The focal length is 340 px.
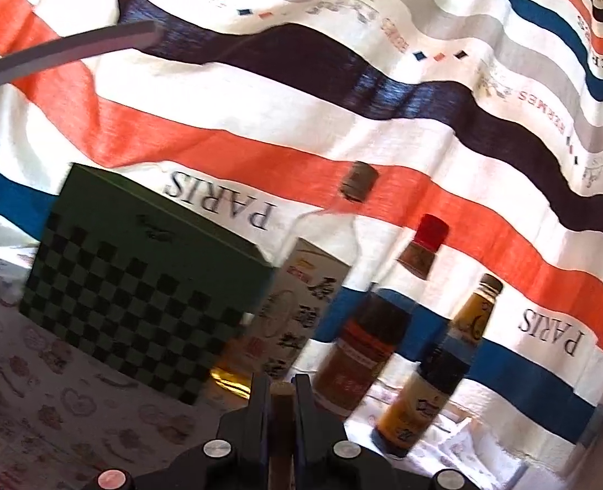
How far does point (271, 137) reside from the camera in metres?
0.34

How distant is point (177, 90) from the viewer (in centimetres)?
27.2

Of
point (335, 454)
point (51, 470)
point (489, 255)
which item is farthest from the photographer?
point (489, 255)

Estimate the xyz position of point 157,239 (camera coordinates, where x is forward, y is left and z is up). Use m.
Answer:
(0.222, 0.099, 0.006)

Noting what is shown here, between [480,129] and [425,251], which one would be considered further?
[480,129]

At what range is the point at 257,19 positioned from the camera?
0.31 meters

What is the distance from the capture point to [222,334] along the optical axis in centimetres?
24.0

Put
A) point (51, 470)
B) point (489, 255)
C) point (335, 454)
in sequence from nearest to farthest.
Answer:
point (335, 454) → point (51, 470) → point (489, 255)

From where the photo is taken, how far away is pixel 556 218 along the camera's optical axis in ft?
1.30

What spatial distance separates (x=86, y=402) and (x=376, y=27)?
1.516 ft

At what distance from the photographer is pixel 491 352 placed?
40.7 cm

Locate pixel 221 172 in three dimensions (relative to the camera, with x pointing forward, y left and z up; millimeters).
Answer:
(356, 84, 80)

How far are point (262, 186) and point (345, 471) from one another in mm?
341

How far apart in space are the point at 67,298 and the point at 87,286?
22 millimetres

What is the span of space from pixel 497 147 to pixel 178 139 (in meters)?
0.36

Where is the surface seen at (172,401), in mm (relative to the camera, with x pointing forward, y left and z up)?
(258, 112, -134)

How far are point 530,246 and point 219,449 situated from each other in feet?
1.49

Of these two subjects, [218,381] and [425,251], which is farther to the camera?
[425,251]

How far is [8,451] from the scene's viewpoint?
7.19 inches

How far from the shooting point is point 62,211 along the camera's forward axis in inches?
8.05

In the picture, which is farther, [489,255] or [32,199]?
[489,255]

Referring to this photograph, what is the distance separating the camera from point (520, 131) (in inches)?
13.89
